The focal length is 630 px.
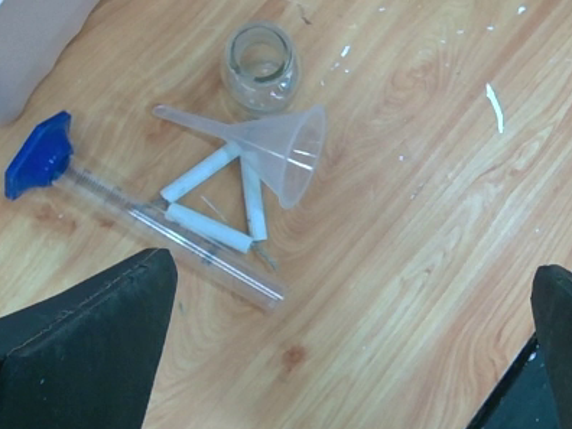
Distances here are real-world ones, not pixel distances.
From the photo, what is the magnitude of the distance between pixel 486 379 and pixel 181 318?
0.20 metres

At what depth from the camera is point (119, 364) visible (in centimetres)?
12.2

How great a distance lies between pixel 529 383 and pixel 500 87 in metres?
0.20

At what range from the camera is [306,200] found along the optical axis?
397 millimetres

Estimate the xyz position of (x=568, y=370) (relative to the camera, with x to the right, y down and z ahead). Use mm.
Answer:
(56, 31, 118)

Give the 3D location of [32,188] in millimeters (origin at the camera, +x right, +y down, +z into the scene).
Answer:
(-152, -16, 395)

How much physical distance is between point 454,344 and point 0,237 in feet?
0.94

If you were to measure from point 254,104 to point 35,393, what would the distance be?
0.28 metres

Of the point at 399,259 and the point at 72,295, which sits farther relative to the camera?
the point at 399,259

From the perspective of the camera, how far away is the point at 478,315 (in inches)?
15.54

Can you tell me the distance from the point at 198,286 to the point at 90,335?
286mm

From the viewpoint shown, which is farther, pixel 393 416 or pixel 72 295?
pixel 393 416

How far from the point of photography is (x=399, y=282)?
395 millimetres

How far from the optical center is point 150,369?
0.14m

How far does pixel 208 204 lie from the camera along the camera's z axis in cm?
39.5

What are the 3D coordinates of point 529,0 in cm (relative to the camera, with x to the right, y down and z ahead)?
(16.7, -14.7, 40.6)

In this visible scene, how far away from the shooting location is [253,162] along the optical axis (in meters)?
0.38

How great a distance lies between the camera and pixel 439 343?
39.4 cm

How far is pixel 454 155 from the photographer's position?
400mm

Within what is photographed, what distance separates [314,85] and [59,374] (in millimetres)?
325
